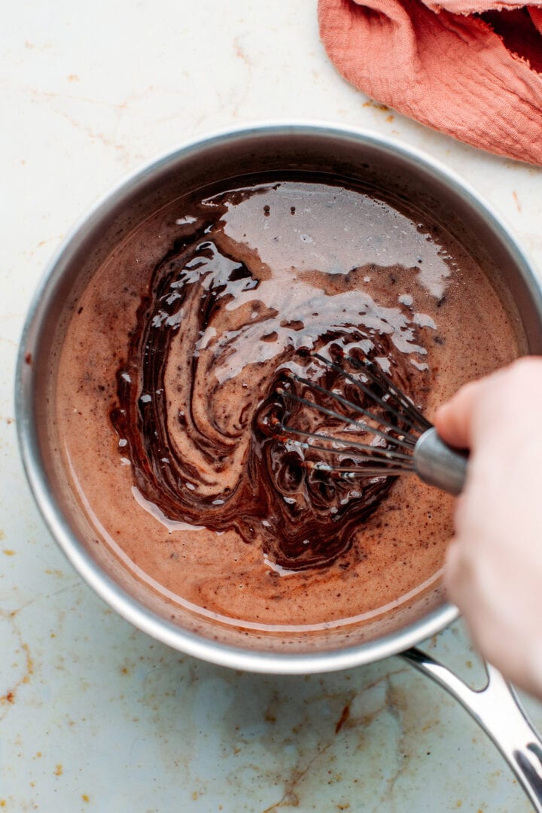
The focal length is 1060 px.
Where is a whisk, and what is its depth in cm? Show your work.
Position in the image: (385, 427)
Opposite edges: (281, 385), (464, 475)
Size in the image = √((464 − 281)² + (475 − 385)²) = 204 px
Actual size ≈ 7.5 cm
Depth = focal length × actual size ÷ size in the image = 1060 × 7.5 ÷ 204 = 39.0 cm
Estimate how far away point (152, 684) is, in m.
0.426
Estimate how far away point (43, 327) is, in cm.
37.1
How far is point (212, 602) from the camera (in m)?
0.391
